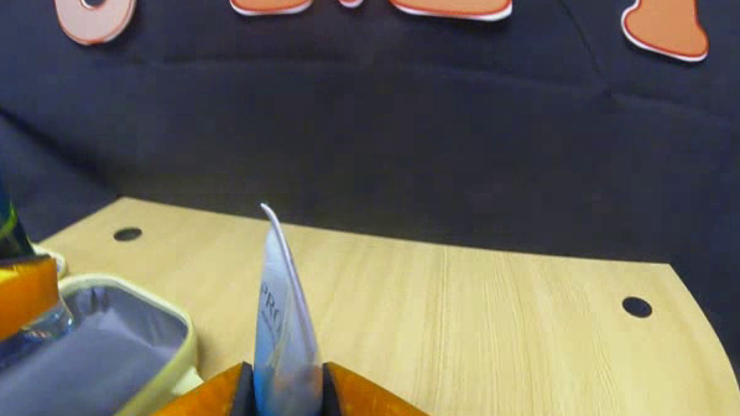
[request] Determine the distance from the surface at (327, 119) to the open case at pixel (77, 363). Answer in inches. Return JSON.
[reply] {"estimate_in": 19.6}
